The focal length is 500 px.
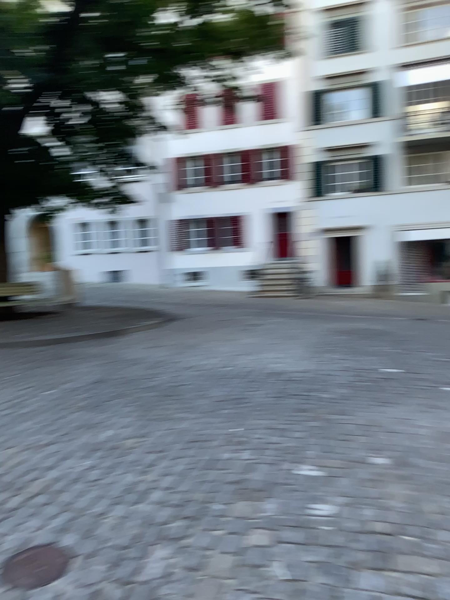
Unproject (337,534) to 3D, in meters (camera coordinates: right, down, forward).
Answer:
(0.53, 1.13, 2.33)

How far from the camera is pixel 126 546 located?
227 cm

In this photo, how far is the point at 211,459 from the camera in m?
3.22

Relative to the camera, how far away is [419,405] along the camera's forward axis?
434 cm

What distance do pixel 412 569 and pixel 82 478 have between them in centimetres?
187

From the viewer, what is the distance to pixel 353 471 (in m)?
3.02

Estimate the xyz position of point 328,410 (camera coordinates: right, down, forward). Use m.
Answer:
(0.88, 0.99, 4.22)

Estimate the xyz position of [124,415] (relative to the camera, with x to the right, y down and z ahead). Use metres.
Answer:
(-0.84, 1.02, 4.18)

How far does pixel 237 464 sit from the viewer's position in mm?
3137

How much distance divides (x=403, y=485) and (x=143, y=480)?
150 centimetres

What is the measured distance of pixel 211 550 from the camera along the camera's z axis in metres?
2.23

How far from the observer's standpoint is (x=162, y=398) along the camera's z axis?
15.3 ft

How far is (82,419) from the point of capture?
407cm

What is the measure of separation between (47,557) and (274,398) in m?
2.70

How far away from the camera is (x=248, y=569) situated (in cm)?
210
